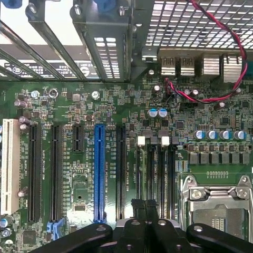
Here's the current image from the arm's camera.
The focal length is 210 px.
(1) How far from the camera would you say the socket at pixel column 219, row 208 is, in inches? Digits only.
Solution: 7.8
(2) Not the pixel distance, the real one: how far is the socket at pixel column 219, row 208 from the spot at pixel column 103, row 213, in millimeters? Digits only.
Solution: 114
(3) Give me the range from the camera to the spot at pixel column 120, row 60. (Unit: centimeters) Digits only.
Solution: 14.6
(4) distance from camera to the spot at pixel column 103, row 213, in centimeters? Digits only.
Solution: 19.8
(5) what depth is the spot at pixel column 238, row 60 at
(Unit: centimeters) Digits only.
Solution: 17.7
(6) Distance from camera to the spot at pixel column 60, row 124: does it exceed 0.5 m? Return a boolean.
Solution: false
